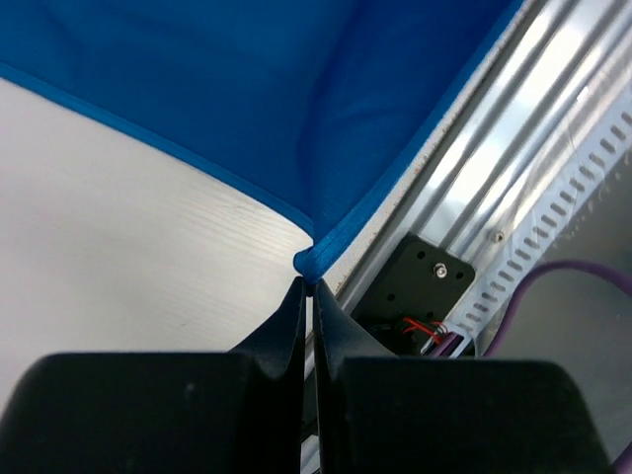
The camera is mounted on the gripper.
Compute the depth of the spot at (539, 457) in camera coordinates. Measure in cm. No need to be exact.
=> 3 centimetres
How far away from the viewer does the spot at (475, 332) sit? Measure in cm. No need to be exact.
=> 34 centimetres
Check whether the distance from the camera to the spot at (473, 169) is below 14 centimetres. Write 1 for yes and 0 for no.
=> 0
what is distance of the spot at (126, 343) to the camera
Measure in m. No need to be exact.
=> 0.28 metres
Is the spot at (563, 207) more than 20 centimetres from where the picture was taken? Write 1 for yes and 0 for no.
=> 1
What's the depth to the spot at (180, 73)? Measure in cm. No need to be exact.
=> 22 centimetres
